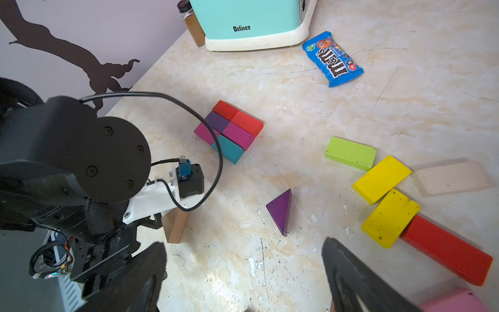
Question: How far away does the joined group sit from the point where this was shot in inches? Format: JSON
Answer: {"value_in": 13.5}

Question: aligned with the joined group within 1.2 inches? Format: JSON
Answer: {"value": false}

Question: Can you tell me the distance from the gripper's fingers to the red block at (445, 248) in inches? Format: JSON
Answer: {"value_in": 9.0}

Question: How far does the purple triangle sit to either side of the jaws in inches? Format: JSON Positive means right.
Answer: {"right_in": 1.9}

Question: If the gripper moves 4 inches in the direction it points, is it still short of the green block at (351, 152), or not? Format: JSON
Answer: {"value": true}

